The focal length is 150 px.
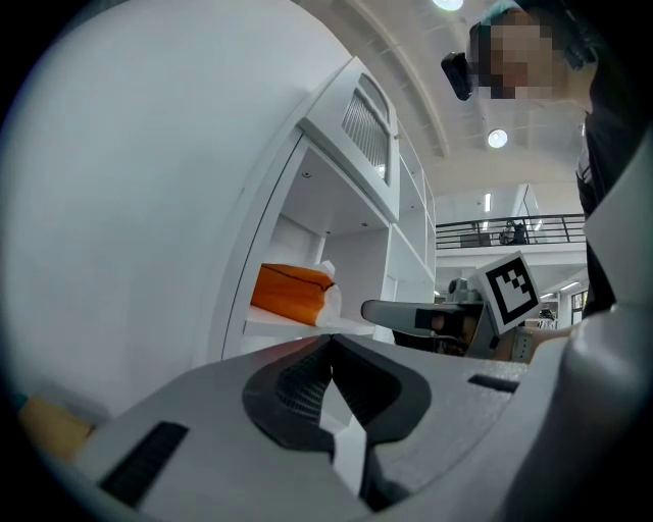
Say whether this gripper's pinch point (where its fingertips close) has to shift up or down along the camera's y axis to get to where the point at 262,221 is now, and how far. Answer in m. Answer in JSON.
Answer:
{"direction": "up", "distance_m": 0.092}

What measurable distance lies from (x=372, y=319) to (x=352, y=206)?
0.230 metres

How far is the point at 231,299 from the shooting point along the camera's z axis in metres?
0.123

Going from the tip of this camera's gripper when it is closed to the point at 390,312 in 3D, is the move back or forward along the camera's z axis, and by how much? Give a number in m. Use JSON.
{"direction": "forward", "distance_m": 0.047}

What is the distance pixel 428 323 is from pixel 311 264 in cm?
40.0

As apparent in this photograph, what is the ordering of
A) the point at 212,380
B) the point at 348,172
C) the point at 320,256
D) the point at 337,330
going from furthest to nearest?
the point at 320,256, the point at 348,172, the point at 337,330, the point at 212,380

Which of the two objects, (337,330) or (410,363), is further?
(337,330)

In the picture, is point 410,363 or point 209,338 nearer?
point 410,363

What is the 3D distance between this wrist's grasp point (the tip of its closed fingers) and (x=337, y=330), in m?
0.119

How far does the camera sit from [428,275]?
716 millimetres

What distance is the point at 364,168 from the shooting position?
255 mm

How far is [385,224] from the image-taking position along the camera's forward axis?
34.9cm

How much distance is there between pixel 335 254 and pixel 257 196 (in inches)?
13.17

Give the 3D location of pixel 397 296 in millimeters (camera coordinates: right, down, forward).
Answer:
(458, 239, 956)

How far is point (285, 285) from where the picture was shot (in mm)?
216

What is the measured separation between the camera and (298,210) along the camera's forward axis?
37.5 centimetres

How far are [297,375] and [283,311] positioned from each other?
137 millimetres

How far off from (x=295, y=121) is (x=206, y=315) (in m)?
0.255

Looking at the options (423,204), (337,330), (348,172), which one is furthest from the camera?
(423,204)

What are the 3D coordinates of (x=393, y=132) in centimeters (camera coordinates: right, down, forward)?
(22.2, -43.8, 41.2)

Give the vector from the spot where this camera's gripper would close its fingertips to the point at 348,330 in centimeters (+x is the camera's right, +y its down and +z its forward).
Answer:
(2.5, 6.3, 12.9)

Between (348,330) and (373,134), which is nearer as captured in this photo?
(348,330)

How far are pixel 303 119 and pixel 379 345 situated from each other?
26.6 centimetres

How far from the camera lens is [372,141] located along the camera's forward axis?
0.314 metres

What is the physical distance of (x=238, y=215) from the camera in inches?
5.15

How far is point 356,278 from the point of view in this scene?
37.5cm

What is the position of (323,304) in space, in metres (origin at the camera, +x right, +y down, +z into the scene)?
(-0.006, 0.060, 0.204)
